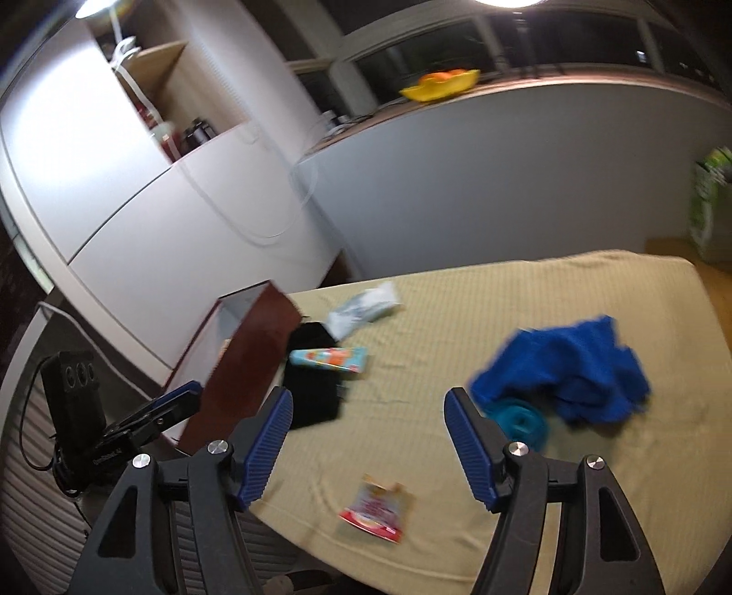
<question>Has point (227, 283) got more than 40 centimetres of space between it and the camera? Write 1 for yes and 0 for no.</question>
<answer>1</answer>
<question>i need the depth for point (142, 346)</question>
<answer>40.4 centimetres</answer>
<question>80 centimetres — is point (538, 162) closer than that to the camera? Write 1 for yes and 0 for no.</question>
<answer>1</answer>
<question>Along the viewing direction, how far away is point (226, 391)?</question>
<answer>35.6 centimetres</answer>
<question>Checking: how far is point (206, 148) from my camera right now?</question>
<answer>50.5 centimetres</answer>
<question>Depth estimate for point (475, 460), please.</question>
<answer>7.6 centimetres</answer>
